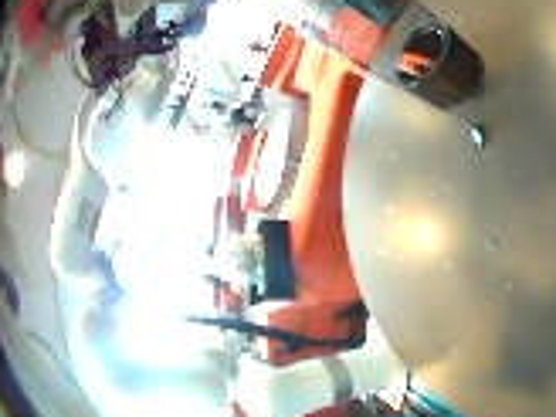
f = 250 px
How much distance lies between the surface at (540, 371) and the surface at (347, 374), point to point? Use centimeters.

34.1

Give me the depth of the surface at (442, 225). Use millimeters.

310

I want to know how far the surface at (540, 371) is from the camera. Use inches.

6.0

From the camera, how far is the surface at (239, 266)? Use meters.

1.402

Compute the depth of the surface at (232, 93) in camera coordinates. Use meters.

5.557

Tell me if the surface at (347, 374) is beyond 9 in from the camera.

yes

